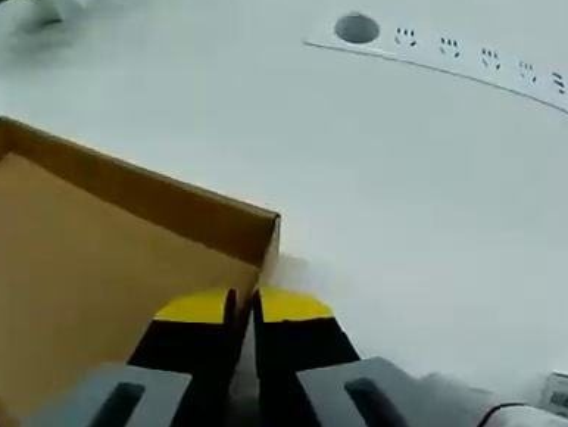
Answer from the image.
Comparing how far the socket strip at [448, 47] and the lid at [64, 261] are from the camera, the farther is the socket strip.
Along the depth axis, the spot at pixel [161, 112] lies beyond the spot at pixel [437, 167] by 45 millimeters.
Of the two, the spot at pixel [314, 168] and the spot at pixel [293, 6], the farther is the spot at pixel [293, 6].
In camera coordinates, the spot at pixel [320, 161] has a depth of 201 millimeters.
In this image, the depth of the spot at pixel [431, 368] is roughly 153 millimeters.
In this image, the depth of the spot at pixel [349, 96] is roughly 214 millimeters.
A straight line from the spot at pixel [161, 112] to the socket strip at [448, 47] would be 257 millimeters long.
